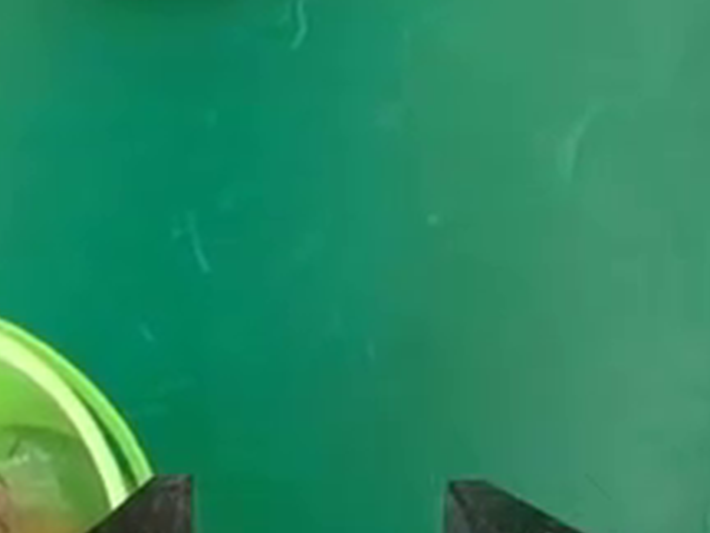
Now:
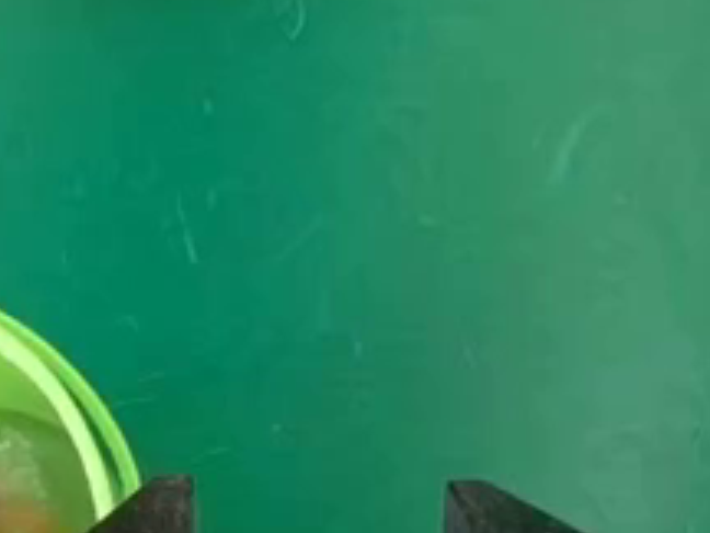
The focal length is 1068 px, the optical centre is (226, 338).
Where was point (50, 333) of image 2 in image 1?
[66, 348]
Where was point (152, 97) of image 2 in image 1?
[158, 110]
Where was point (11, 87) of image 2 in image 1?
[19, 106]
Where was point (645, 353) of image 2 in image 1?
[657, 345]
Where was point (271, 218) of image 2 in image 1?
[279, 226]
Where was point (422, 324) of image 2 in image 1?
[433, 324]
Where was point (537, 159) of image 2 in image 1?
[541, 157]
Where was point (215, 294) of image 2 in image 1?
[226, 303]
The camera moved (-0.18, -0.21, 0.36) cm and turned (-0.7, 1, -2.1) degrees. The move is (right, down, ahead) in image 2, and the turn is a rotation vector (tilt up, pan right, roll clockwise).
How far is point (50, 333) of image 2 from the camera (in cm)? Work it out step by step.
Same point in image 1: (66, 348)
Lens distortion: small
Corrected for the turn = (66, 348) rotated by (0.7, -1, 2.1) degrees = (47, 329)
Parallax in y = 329 − 333 = -4 px, too small to triangulate
Depth by eye ≈ 38.7 cm
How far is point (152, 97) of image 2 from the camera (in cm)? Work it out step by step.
Same point in image 1: (158, 110)
Lens distortion: small
Corrected for the turn = (158, 110) rotated by (0.7, -1, 2.1) degrees = (148, 93)
Parallax in x = 148 − 152 = -4 px, too small to triangulate
Depth by eye ≈ 40.0 cm
